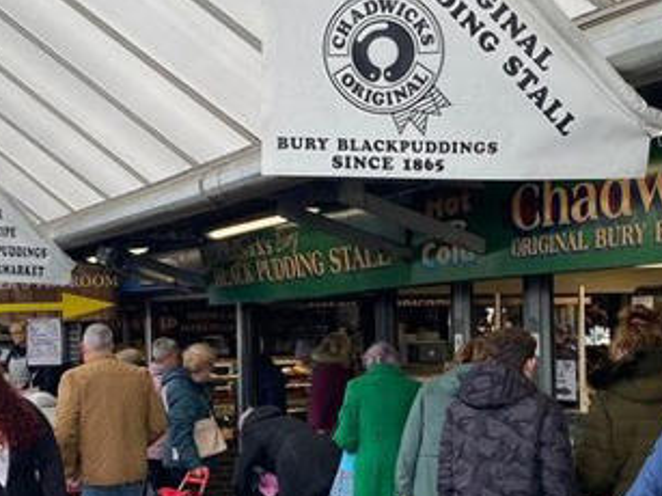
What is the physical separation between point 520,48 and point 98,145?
683cm

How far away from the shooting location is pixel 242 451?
8.49m

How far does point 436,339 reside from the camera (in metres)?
11.4

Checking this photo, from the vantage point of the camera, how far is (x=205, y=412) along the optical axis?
30.3ft

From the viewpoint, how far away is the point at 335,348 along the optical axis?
30.6 feet

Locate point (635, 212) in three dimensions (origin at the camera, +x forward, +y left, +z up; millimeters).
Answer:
(6331, -1628, 183)

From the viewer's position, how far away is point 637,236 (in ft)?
20.7

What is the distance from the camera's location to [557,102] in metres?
4.05

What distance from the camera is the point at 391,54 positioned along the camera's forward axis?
3971mm

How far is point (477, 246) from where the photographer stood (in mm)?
7642

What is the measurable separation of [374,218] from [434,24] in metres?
5.00

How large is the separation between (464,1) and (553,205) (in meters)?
3.20

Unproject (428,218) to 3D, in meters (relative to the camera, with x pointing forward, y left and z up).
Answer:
(7.73, -0.64, 0.19)

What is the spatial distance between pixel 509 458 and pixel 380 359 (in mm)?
2616

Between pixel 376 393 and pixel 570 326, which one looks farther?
pixel 570 326

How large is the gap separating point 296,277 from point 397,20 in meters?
7.02

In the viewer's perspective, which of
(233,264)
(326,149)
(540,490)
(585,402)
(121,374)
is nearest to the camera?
(326,149)

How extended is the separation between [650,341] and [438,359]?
221 inches

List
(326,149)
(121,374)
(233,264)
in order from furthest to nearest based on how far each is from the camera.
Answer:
1. (233,264)
2. (121,374)
3. (326,149)

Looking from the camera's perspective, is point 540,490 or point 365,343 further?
point 365,343

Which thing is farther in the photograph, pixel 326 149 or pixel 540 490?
pixel 540 490

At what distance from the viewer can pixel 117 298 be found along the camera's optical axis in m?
15.3

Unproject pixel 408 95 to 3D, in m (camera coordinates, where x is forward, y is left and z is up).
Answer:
(4.00, -0.26, 0.51)
